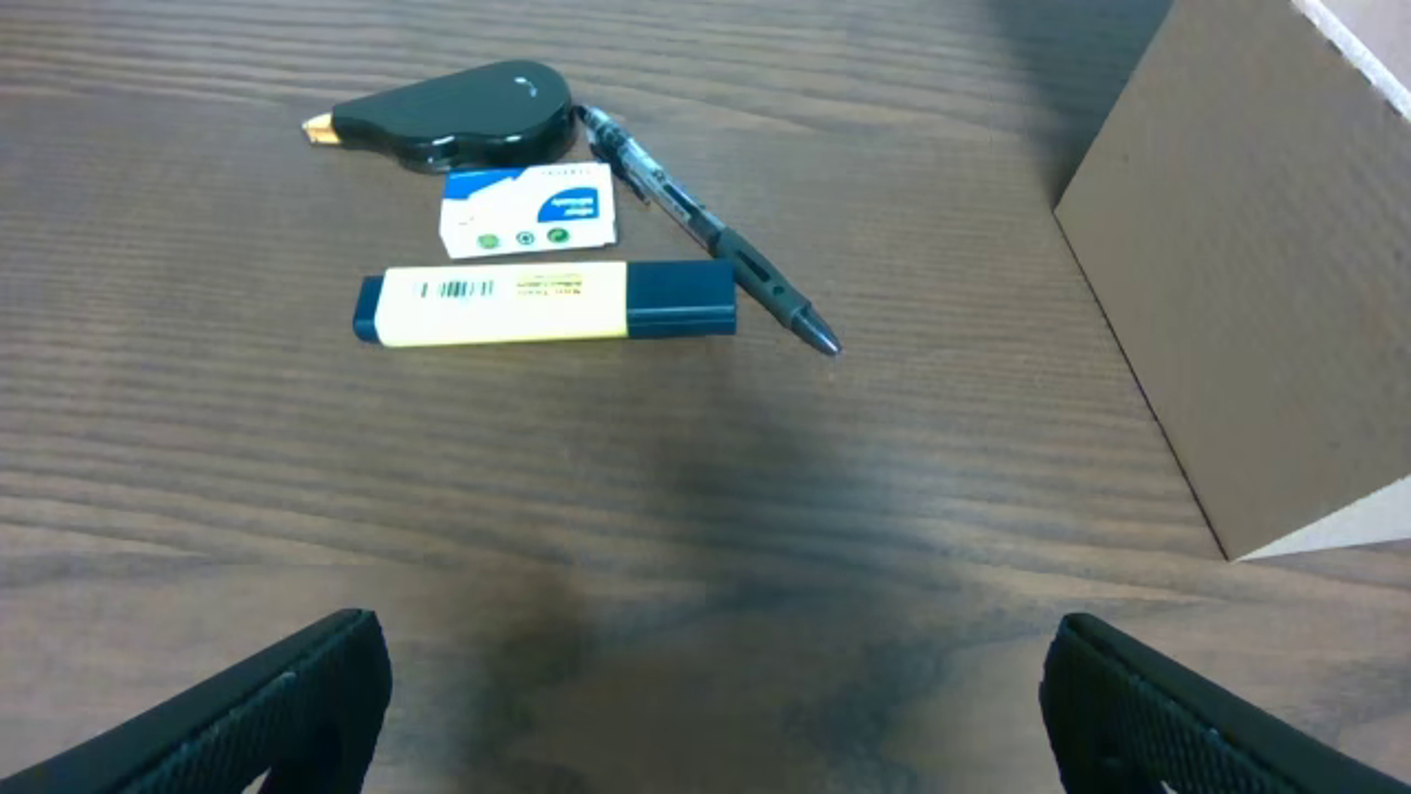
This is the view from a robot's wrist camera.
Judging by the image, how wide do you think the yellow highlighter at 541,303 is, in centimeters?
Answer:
roughly 2.5 centimeters
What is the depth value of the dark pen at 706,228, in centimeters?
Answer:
It's about 24.2 centimeters away.
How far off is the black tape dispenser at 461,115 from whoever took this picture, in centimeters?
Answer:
About 25.4 centimeters.
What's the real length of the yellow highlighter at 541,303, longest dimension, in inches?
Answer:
Estimated 4.5 inches.
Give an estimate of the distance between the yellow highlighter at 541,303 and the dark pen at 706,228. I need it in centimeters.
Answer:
Around 6.3 centimeters.
